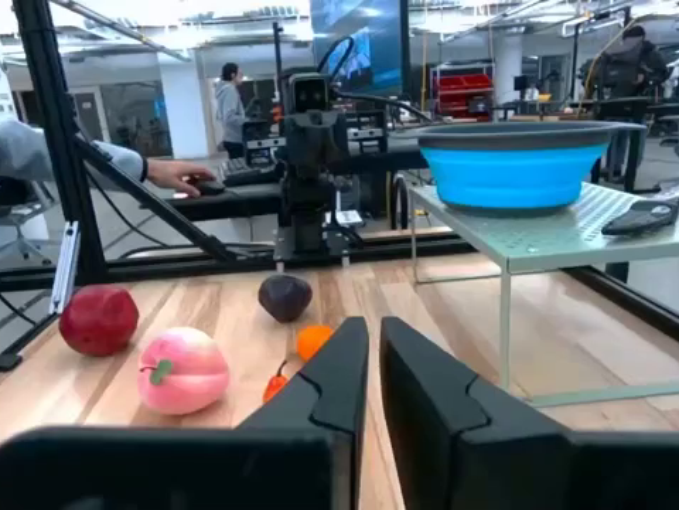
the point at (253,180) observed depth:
1.171 metres
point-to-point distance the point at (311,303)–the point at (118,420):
0.282 metres
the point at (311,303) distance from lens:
0.620 metres
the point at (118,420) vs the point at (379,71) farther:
The point at (379,71)
